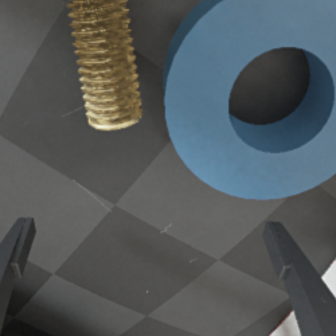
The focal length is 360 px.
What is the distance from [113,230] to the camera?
0.144 meters

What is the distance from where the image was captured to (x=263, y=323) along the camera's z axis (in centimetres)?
18.7

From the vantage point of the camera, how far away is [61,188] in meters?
0.132

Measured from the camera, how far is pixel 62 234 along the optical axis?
0.476 ft

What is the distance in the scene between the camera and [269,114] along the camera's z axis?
0.390ft

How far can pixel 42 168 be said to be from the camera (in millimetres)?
127
